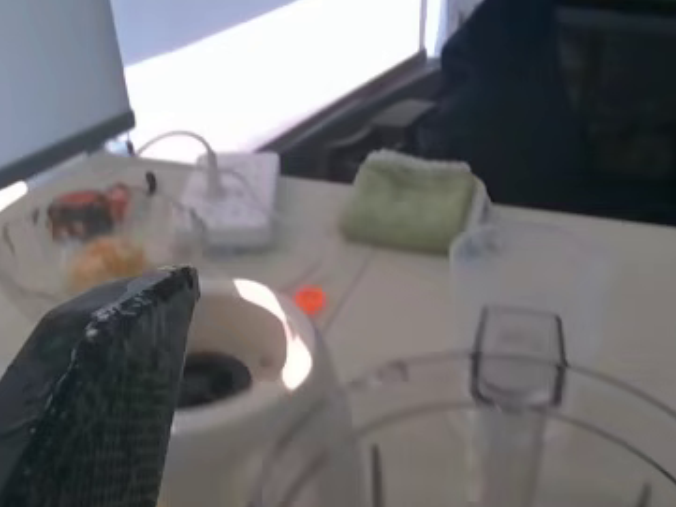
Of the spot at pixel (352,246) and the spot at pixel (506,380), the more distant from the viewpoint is the spot at pixel (352,246).
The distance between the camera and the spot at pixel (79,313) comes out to 8.1 centimeters.
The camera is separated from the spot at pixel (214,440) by 26.2 centimeters.
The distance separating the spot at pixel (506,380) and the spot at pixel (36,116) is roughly 85.6 centimeters.
